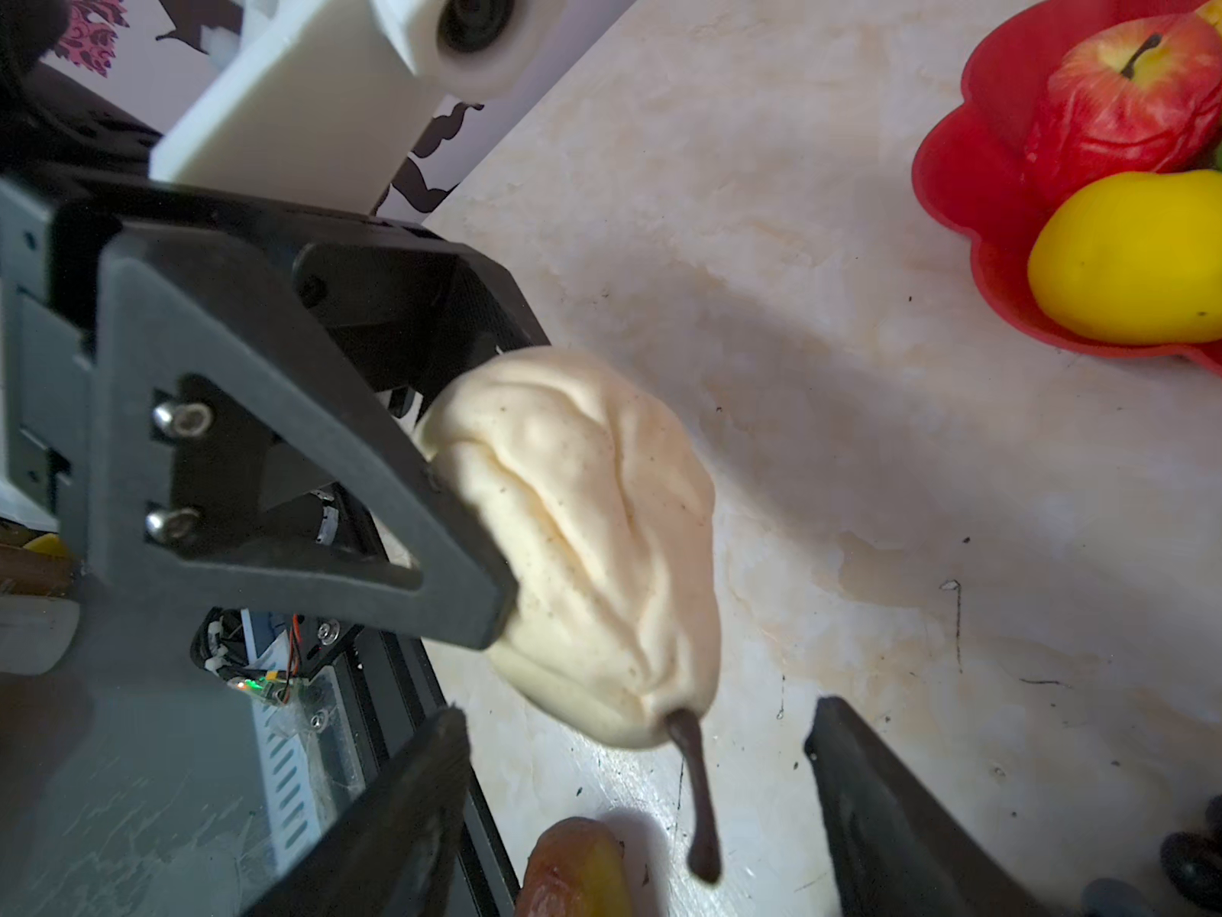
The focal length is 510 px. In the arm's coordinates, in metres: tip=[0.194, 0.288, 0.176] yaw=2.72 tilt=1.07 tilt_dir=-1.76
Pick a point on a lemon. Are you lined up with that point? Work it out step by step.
Lemon: pixel (1165, 256)
Going straight down, the gripper lands at: (642, 734)
Gap right in the picture ≈ 0.161 m
Gap up in the picture ≈ 0.138 m
Picture right, in the arm's axes = (cos(yaw), sin(yaw)) = (cos(2.72), sin(2.72)) = (-0.912, 0.409)
Picture up, in the arm's axes = (-sin(yaw), cos(yaw)) = (-0.409, -0.912)
Move = gap right × picture right + gap up × picture up = 0.161 × (-0.912, 0.409) + 0.138 × (-0.409, -0.912) = (-0.203, -0.060) m
New position = tip + move = (0.194, 0.288) + (-0.203, -0.060) = (-0.009, 0.228) m
Length of the move = √((-0.203)² + (-0.060)²) = 0.212 m
Lined up (within 0.02 m)? 0.212 ≥ 0.02, so no
